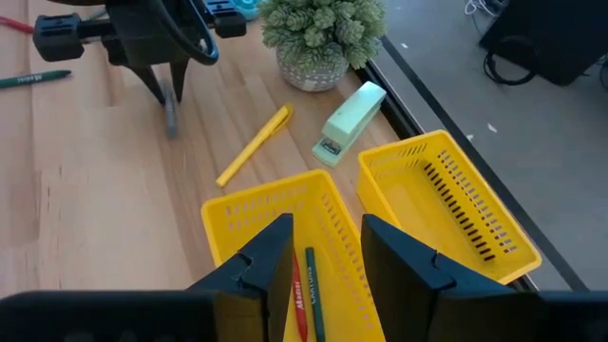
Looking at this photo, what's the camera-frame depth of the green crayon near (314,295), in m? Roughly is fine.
Approximately 0.27 m
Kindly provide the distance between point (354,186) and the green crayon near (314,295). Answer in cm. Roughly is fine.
Approximately 13 cm
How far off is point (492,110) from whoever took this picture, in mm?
Approximately 1700 mm
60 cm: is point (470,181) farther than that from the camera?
No
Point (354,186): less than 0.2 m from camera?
No
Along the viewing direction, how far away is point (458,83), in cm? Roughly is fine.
Approximately 178 cm
